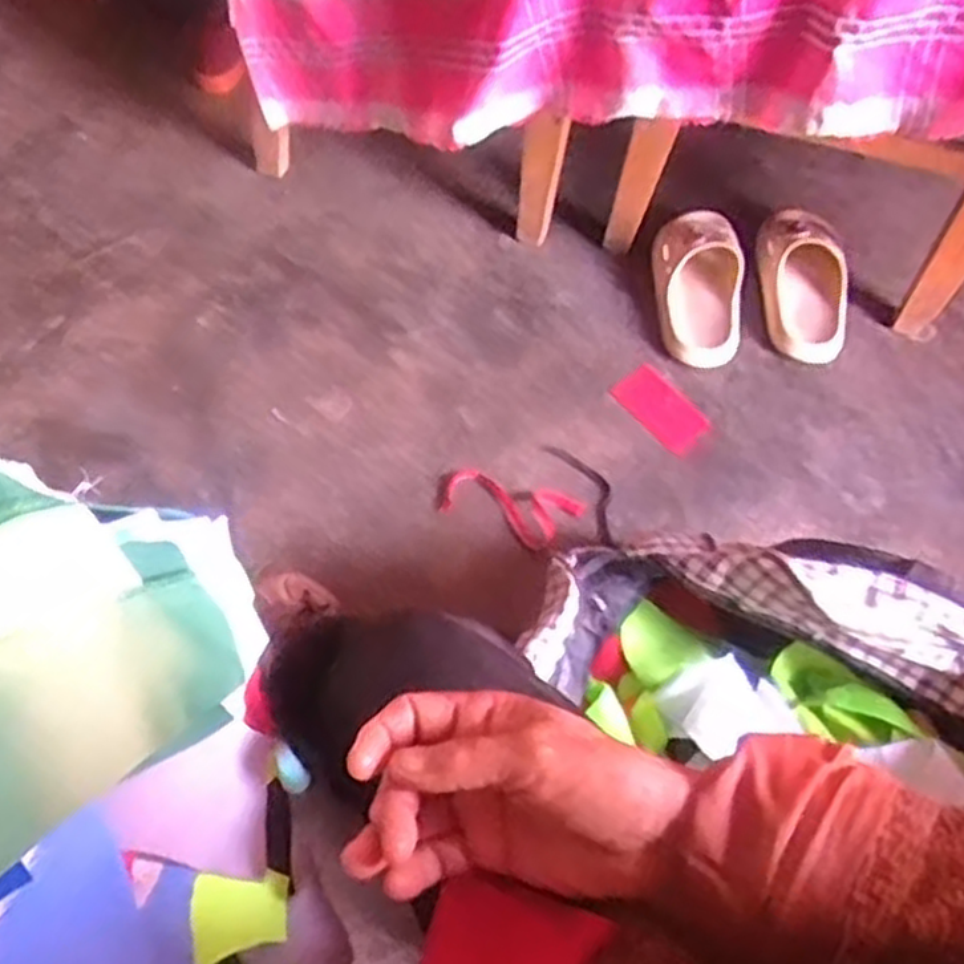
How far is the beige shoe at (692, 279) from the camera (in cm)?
111.7
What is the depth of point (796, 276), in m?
1.09
